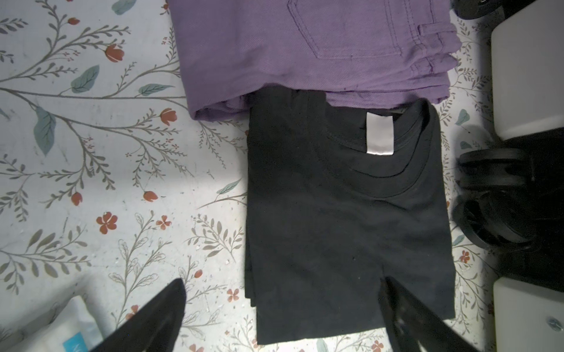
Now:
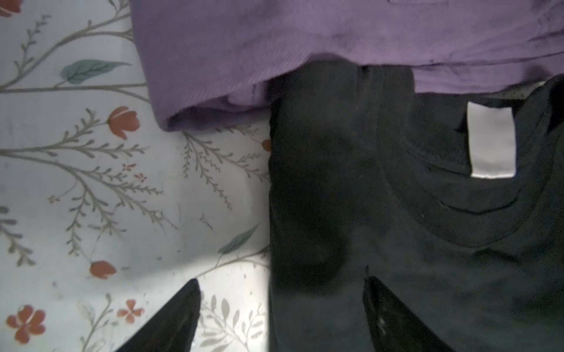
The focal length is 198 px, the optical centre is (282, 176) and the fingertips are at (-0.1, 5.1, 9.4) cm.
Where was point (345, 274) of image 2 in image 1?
[290, 203]
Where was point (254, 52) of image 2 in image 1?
[239, 81]
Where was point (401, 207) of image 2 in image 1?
[324, 168]
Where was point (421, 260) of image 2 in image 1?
[338, 200]
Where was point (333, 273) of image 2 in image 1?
[282, 201]
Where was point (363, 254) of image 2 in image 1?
[300, 192]
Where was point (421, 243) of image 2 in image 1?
[337, 189]
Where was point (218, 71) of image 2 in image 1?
[222, 89]
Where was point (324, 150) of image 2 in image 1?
[276, 132]
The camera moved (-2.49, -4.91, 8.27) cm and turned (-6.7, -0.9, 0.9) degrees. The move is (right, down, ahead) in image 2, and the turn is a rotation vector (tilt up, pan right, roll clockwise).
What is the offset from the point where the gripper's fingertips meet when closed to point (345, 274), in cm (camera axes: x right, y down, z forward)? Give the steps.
Match in image 1: (290, 203)
Lens distortion: small
Without the rotation = (290, 203) rotated by (6.7, 0.9, -0.9) degrees = (293, 180)
Parallax in y = 180 - 274 = -94 px
Pixels from centre = 180 - 176 = 4 px
Depth = (focal length * move down - pixels from centre * move ahead) / parallax = (198 * (-4.91) - 4 * 8.27) / (-94) = (-972.18 - 33.08) / (-94) = -1005.26 / (-94) = 10.7 cm
Right of the camera: about 3.4 cm
Down from the camera: about 5.0 cm
From the fingertips = (right, down, depth) - fingertips = (3.4, 5.0, 10.7) - (-0.1, 5.1, 9.4) = (3.5, -0.1, 1.3) cm
Between the fingers? maybe
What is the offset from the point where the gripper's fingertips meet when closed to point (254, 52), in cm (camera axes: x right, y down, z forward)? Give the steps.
Match in image 1: (239, 81)
Lens distortion: small
Without the rotation = (239, 81) rotated by (6.7, 0.9, -0.9) degrees = (238, 52)
Parallax in x = 238 - 254 = -16 px
Pixels from centre = 238 - 282 = -44 px
Depth = (focal length * move right - pixels from centre * move ahead) / parallax = (198 * (-2.49) - (-44) * 8.27) / (-16) = (-493.02 - (-363.88)) / (-16) = -129.14 / (-16) = 8.1 cm
Right of the camera: about -1.1 cm
Down from the camera: about -4.7 cm
From the fingertips = (right, down, depth) - fingertips = (-1.1, -4.7, 8.1) - (-0.1, 5.1, 9.4) = (-1.0, -9.8, -1.3) cm
Between the fingers? no
